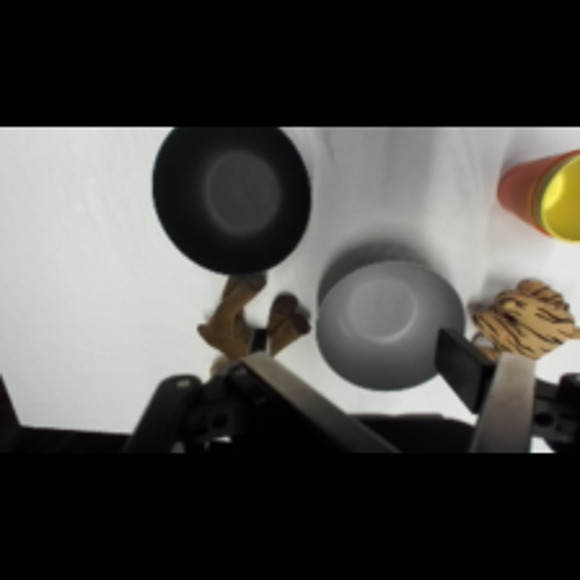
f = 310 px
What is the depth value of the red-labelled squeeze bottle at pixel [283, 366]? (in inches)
No red-labelled squeeze bottle in this image.
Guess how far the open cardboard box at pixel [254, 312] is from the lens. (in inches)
No open cardboard box in this image.
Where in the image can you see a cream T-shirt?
Not visible.
